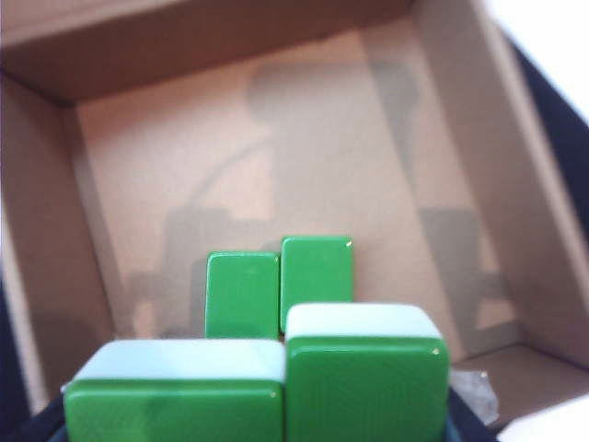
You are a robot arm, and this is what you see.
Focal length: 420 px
If I'm looking through this camera, how far away is the box floor at (304,148)?
Answer: 8 in
Estimate how far from the lens the point at (446,422) is.
Answer: 3 in
Say how far the point at (126,108) is from the box floor at (304,148).
Answer: 4 in
depth from camera for the point at (35,244)
Answer: 6 in
